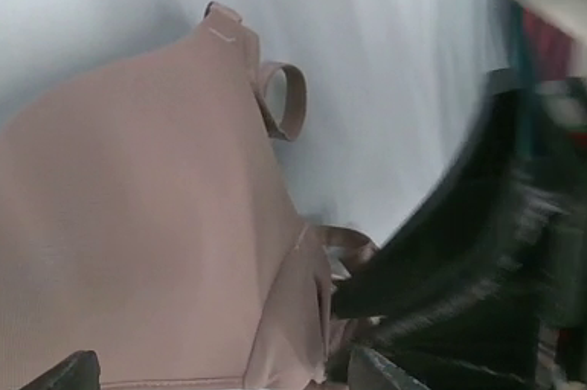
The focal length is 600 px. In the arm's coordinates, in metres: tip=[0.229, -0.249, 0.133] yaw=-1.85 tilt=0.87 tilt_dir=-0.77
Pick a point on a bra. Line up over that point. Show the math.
Bra: pixel (118, 242)
Going straight down, the gripper lands at: (122, 310)
Error right in the image ≈ -0.001 m
Error up in the image ≈ 0.024 m
Image right, in the arm's axes = (cos(yaw), sin(yaw)) = (cos(-1.85), sin(-1.85)) = (-0.276, -0.961)
Image up, in the arm's axes = (-sin(yaw), cos(yaw)) = (0.961, -0.276)
Move = error right · image right + error up · image up = -0.001 · (-0.276, -0.961) + 0.024 · (0.961, -0.276) = (0.023, -0.006) m
Target = tip + move = (0.229, -0.249) + (0.023, -0.006) = (0.252, -0.255) m
Distance to move = √(0.023² + (-0.006)²) = 0.024 m
Lined up before moving (within 0.02 m)? 0.024 ≥ 0.02, so no
